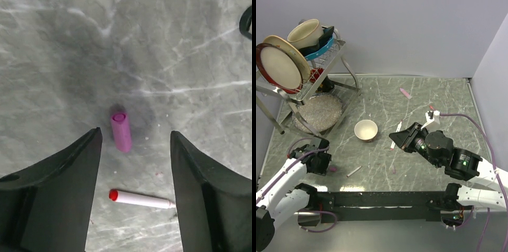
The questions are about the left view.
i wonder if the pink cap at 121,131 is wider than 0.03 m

nope

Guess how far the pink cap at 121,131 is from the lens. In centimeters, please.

17.1 cm

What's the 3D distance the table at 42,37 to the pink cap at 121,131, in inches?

3.2 in

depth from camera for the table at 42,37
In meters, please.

0.126 m

